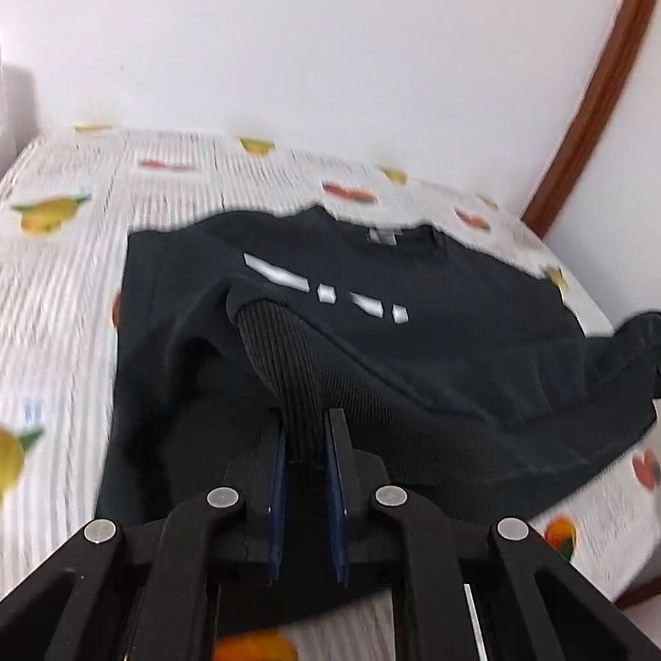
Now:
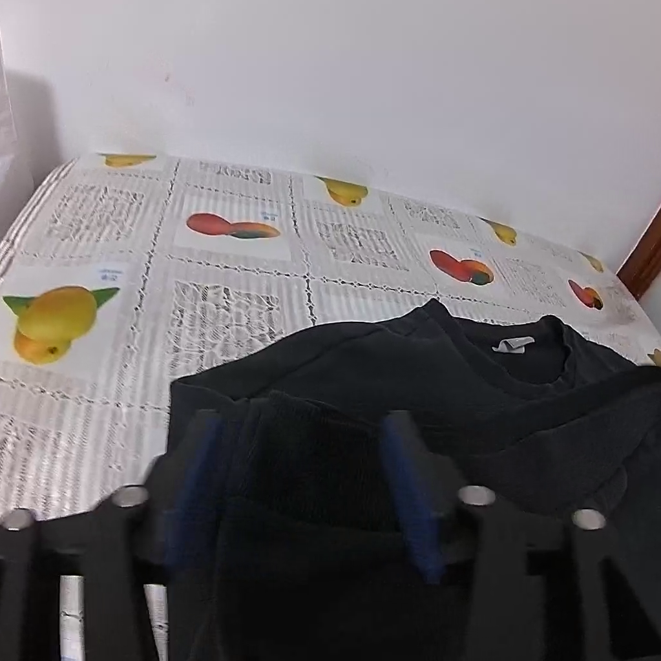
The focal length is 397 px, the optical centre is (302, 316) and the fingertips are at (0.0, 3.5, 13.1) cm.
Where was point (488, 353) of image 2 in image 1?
[362, 238]
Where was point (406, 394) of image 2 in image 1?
[289, 258]
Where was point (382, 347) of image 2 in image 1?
[271, 224]
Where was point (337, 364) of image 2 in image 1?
[238, 233]
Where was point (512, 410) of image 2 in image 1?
[381, 272]
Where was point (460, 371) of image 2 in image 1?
[336, 246]
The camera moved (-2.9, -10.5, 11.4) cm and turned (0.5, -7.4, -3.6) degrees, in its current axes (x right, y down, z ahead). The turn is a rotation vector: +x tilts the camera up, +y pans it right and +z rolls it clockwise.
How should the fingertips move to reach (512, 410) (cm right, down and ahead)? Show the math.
Same point in image 1: (381, 272)
Lens distortion: too large to triangulate
Estimated depth ≈ 24.6 cm
Right of the camera ≈ 14.8 cm
Down from the camera ≈ 6.6 cm
Offset = (right, down, depth) - fingertips = (14.8, 6.6, 24.6) - (0.0, 3.5, 13.1) = (14.8, 3.1, 11.5) cm
Would the fingertips close on that exact spot? no
